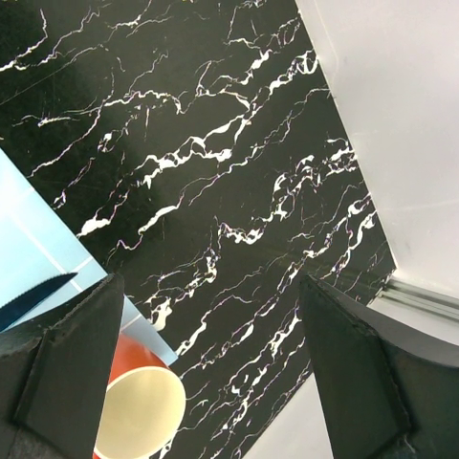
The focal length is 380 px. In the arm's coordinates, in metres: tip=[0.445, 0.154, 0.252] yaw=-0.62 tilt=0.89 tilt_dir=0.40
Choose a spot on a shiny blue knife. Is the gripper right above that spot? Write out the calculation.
Shiny blue knife: at (1, 319)
Spot straight below the gripper: (73, 223)
Error right in the image ≈ -0.066 m
Error up in the image ≈ -0.081 m
Image right, in the arm's axes = (cos(yaw), sin(yaw)) = (cos(-0.62), sin(-0.62)) = (0.814, -0.581)
Image up, in the arm's axes = (-sin(yaw), cos(yaw)) = (0.581, 0.814)
Move = error right × image right + error up × image up = -0.066 × (0.814, -0.581) + (-0.081) × (0.581, 0.814) = (-0.101, -0.028) m
New position = tip + move = (0.445, 0.154) + (-0.101, -0.028) = (0.344, 0.126) m
Distance to move = √((-0.101)² + (-0.028)²) = 0.105 m
Lined up (within 0.02 m)? 0.105 ≥ 0.02, so no
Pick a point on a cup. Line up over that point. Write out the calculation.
Cup: at (143, 410)
Spot straight below the gripper: (73, 223)
Error right in the image ≈ 0.036 m
Error up in the image ≈ -0.168 m
Image right, in the arm's axes = (cos(yaw), sin(yaw)) = (cos(-0.62), sin(-0.62)) = (0.814, -0.581)
Image up, in the arm's axes = (-sin(yaw), cos(yaw)) = (0.581, 0.814)
Move = error right × image right + error up × image up = 0.036 × (0.814, -0.581) + (-0.168) × (0.581, 0.814) = (-0.068, -0.158) m
New position = tip + move = (0.445, 0.154) + (-0.068, -0.158) = (0.377, -0.004) m
Distance to move = √((-0.068)² + (-0.158)²) = 0.172 m
Lined up before moving (within 0.02 m)? 0.172 ≥ 0.02, so no
